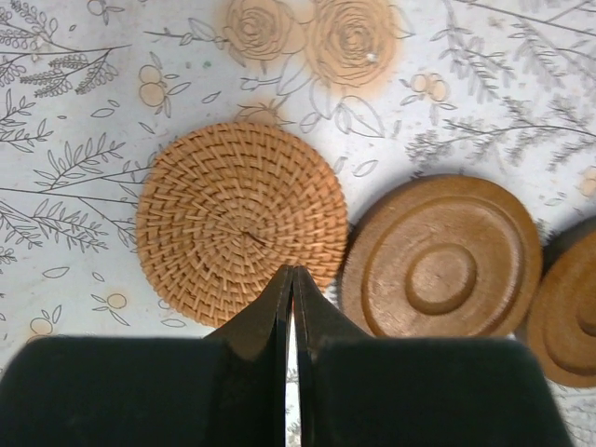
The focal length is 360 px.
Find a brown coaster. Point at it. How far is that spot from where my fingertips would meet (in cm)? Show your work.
Where the fingertips would meet: pixel (291, 274), depth ≈ 14.9 cm
Brown coaster: pixel (240, 200), depth ≈ 16.1 cm
Ahead = object depth - fingertip depth = 16.1 - 14.9 = 1.2 cm
Right of the fingertips ≈ -2.3 cm
Down from the fingertips ≈ -3.1 cm
Straight-line distance = sqrt(ahead^2 + right^2 + down^2) = sqrt(1.2^2 + (-2.3)^2 + (-3.1)^2) = 4.0 cm
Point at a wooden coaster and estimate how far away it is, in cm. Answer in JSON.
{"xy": [443, 263], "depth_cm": 18.4}
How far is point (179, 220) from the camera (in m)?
0.159
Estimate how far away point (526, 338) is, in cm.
20.3
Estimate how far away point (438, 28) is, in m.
0.161
